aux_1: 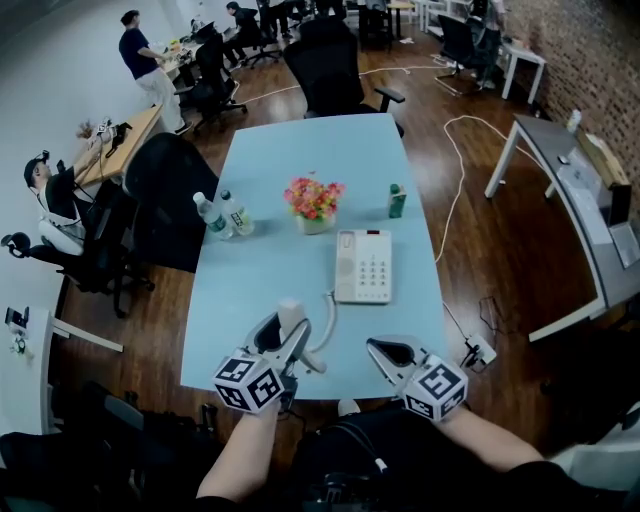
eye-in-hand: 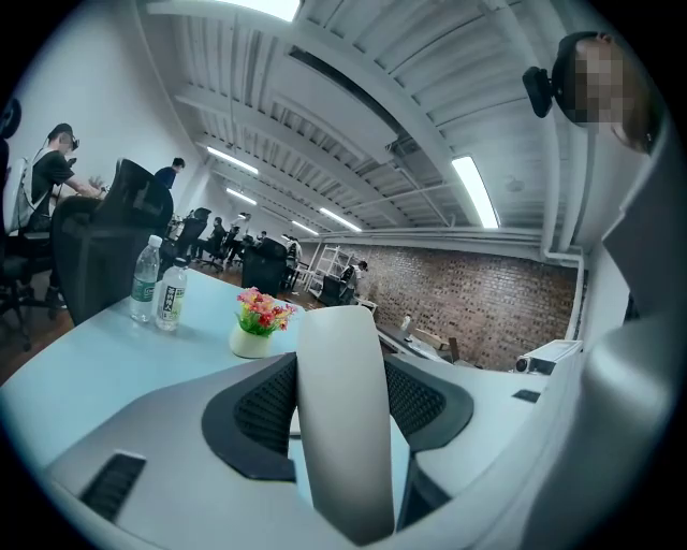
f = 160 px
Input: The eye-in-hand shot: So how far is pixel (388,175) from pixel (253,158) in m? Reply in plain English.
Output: The vector from pixel (388,175) to pixel (253,158) has a length of 3.16 m.
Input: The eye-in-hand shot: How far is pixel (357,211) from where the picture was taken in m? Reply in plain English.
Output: Measured from the camera, pixel (357,211) is 4.26 m away.
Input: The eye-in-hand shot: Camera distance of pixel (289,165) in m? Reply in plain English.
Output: The distance between the lens and pixel (289,165) is 3.24 m.
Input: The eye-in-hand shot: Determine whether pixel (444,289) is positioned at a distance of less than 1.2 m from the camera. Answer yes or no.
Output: no
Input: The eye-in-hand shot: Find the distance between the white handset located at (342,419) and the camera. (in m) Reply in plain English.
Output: The white handset located at (342,419) sits 0.07 m from the camera.
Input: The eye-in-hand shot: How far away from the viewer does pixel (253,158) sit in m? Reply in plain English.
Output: The distance between the lens and pixel (253,158) is 3.11 m.
